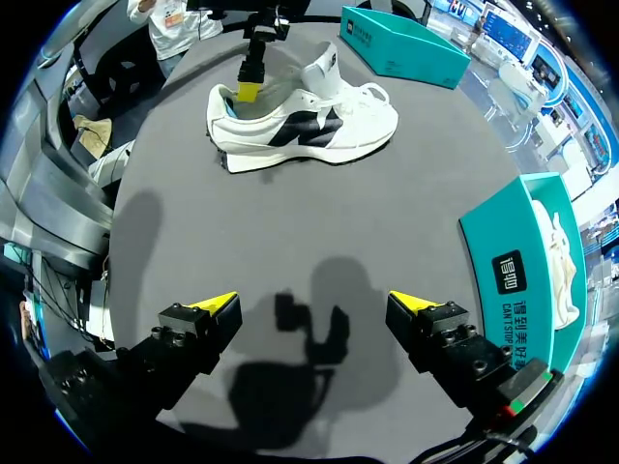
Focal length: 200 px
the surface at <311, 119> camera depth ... 23.1 cm
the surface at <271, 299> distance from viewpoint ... 22.8 cm
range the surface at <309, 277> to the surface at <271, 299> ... 5.3 cm
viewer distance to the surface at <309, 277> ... 23.9 cm
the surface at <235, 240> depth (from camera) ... 25.1 cm
